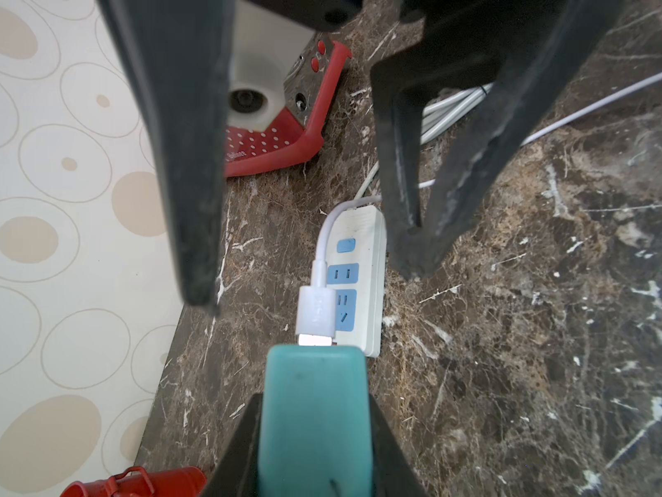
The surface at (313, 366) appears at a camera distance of 7 cm.
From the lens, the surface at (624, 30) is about 23 cm away.
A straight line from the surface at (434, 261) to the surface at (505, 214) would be 18 cm long.
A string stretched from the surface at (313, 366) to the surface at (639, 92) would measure 29 cm.
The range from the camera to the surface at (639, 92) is 21 cm.
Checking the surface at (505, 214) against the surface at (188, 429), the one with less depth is the surface at (505, 214).
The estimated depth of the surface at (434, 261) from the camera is 9 cm.
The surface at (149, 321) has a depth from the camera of 45 cm.
